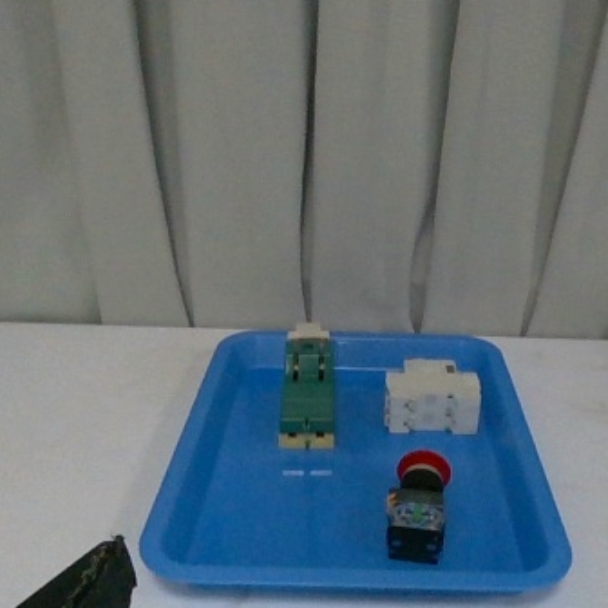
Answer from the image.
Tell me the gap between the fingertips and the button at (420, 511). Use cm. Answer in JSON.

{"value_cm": 36.9}

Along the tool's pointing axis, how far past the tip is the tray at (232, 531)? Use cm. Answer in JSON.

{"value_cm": 30.7}

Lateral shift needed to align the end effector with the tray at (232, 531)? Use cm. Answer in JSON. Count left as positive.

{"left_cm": 8.8}

